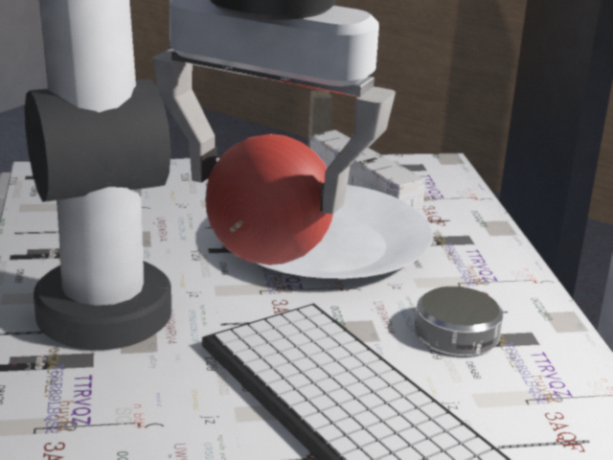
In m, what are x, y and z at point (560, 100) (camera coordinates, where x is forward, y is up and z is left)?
(2.474, 0.303, -0.593)

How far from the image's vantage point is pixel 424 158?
147.0 centimetres

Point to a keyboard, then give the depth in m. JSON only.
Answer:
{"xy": [341, 392], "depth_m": 0.931}

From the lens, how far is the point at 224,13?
1.774ft

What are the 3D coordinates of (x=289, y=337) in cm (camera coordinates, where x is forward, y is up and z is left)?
(100.7, -10.2, 1.6)

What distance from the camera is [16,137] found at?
3.947 m

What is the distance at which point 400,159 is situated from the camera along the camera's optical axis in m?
1.463

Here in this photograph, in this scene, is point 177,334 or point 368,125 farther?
point 177,334

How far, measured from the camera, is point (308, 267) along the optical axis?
116.1 cm

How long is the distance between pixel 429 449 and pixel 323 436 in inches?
3.44

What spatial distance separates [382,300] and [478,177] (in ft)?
1.211

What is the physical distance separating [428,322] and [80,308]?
0.332 metres

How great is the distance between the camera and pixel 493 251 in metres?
1.226

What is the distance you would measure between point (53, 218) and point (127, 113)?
35.1 centimetres

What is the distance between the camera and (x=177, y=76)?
0.584 meters

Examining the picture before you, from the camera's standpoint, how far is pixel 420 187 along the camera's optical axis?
1.303 metres

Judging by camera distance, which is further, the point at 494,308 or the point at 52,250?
the point at 52,250

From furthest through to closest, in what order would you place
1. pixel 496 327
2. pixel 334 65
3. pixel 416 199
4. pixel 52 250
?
pixel 416 199
pixel 52 250
pixel 496 327
pixel 334 65
